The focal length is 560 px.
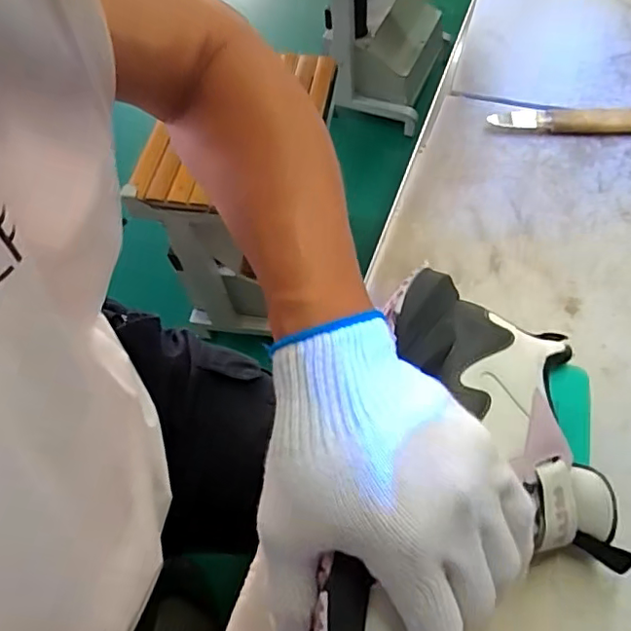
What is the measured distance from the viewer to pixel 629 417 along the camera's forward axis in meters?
0.386

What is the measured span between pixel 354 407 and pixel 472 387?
0.309ft

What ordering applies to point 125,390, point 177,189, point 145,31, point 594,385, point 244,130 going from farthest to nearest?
point 177,189 > point 125,390 > point 594,385 > point 244,130 > point 145,31

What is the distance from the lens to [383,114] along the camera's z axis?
153.6 cm

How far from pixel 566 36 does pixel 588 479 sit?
498 mm

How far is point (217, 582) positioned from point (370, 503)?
784 mm

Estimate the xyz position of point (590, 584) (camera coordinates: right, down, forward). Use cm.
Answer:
(16.4, 15.7, 34.6)

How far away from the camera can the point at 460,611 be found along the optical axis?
25.4 centimetres

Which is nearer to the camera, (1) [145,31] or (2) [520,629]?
(1) [145,31]

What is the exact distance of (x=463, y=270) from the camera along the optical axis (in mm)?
450

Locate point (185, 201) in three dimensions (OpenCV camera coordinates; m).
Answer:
(-0.197, -0.179, 0.848)

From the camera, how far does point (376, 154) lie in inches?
57.30

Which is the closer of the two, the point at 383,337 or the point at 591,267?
the point at 383,337

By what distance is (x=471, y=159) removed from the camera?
50.7 cm

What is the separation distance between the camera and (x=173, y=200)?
849 mm

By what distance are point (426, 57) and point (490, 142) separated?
45.10 inches

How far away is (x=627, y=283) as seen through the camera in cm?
43.1

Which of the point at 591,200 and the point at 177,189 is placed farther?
the point at 177,189

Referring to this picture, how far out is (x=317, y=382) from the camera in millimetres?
277

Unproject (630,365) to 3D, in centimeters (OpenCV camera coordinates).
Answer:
(22.9, 3.4, 40.2)

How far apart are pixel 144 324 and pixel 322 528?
1.107ft

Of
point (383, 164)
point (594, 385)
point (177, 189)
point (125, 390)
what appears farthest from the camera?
point (383, 164)

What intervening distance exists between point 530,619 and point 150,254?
80.2 cm
